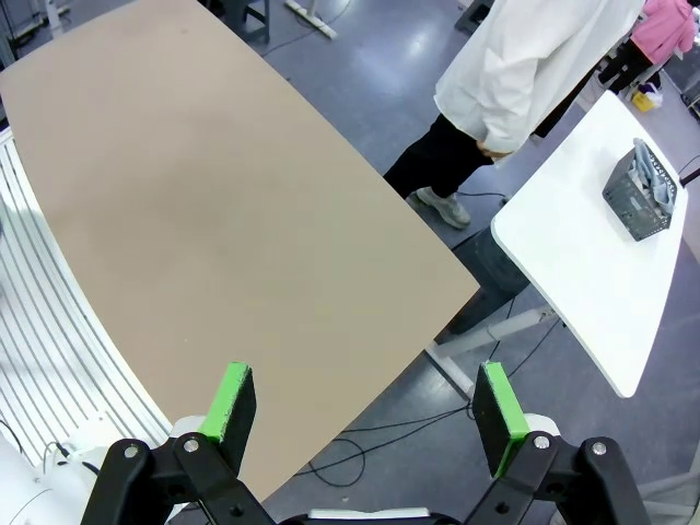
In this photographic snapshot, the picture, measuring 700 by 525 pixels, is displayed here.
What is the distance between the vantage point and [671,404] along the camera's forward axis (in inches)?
77.55

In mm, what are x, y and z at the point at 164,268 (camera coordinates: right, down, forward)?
(-316, -5, 623)

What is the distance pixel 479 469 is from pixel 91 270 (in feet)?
5.37

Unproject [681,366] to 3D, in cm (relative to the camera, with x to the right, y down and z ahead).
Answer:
(242.5, 70.3, 212.2)

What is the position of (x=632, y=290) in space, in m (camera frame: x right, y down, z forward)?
(0.796, 0.054, 0.927)

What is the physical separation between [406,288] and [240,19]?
1856 millimetres

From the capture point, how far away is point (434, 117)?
86.14 inches

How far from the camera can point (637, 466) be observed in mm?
1738

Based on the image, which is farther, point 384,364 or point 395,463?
point 395,463

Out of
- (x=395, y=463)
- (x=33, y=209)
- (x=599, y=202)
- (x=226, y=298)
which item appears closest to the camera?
(x=226, y=298)

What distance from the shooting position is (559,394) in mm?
1751

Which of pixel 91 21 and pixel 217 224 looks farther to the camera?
pixel 91 21

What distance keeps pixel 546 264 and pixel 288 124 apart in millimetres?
665

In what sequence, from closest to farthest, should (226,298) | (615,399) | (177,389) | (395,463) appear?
(177,389) → (226,298) → (395,463) → (615,399)

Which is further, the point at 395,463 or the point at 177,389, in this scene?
the point at 395,463

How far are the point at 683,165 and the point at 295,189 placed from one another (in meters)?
4.77

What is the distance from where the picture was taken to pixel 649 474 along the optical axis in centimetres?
174.8

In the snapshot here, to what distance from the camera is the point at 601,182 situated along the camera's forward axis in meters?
1.05

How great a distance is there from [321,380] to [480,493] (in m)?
1.33

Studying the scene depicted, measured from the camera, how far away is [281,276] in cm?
67.6

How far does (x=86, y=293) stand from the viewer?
1.872ft

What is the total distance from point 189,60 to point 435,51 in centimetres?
220.0

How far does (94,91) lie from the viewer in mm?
701
